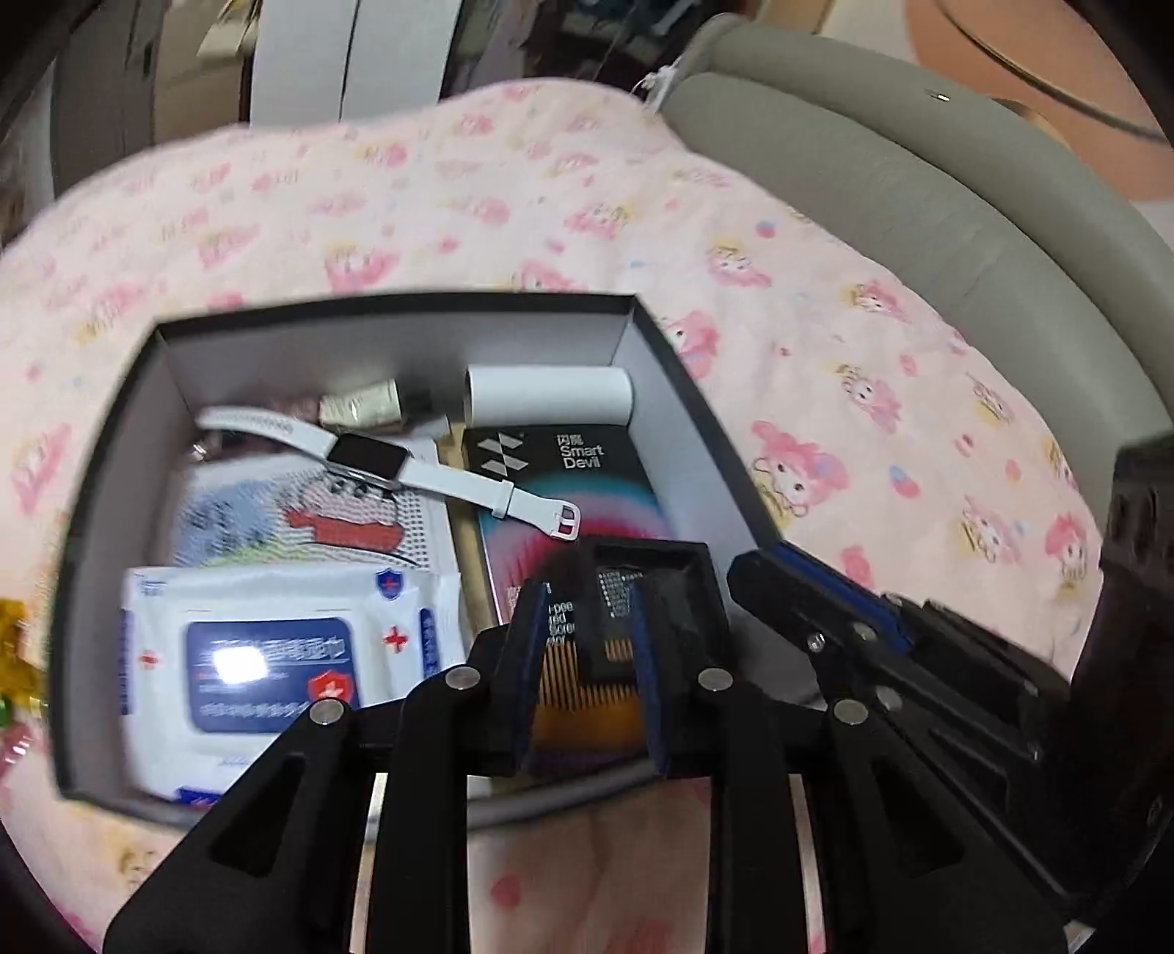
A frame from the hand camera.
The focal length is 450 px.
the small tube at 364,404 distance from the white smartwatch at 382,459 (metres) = 0.05
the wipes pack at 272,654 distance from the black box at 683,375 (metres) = 0.23
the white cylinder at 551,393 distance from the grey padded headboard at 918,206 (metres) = 0.70
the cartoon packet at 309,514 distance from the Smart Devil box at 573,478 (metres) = 0.14
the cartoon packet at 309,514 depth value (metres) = 0.19
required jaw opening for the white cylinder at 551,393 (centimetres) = 4
